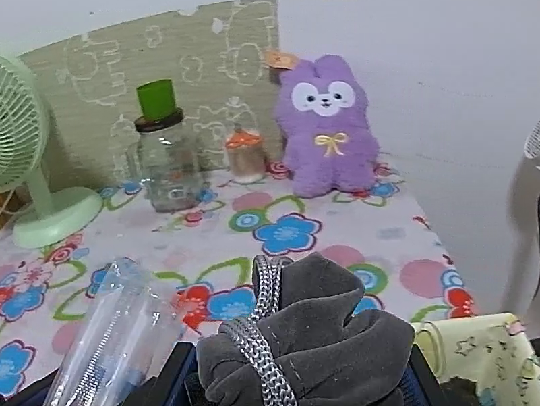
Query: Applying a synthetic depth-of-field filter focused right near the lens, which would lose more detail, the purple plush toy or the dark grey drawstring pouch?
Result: The purple plush toy
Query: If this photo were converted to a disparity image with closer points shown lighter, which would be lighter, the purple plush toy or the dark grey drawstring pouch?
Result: The dark grey drawstring pouch
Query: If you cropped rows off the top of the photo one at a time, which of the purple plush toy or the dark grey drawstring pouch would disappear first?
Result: The purple plush toy
